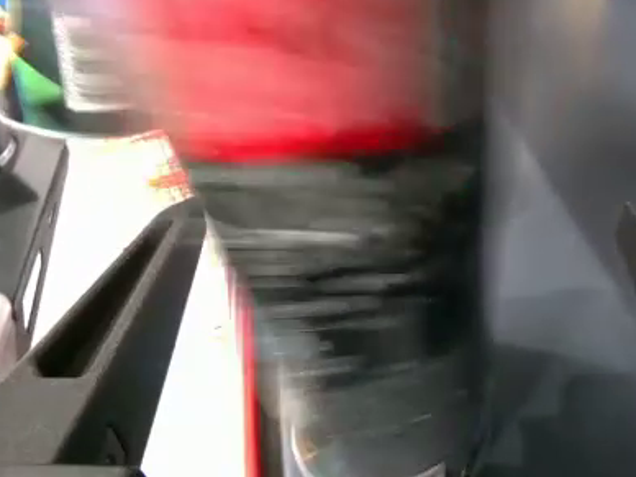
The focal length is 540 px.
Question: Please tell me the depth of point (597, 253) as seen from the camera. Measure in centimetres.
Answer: 22.9

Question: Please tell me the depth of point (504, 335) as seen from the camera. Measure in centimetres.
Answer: 21.1

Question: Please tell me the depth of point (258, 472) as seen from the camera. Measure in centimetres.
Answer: 19.4

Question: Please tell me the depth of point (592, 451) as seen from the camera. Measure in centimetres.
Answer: 17.5

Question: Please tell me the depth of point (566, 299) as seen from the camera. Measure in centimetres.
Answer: 21.6

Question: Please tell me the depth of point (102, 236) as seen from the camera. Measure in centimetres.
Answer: 50.1

